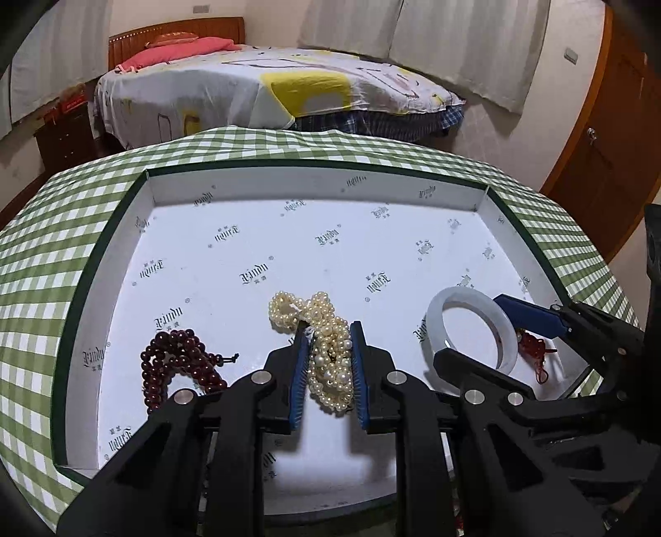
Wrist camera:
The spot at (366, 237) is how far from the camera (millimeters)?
186 mm
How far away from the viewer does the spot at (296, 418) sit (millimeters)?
69 mm
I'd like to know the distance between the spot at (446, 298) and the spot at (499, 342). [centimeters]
5.2 cm
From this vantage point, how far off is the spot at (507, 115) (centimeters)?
104.4 cm
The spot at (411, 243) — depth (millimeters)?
192 mm
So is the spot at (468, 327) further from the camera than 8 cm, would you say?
yes
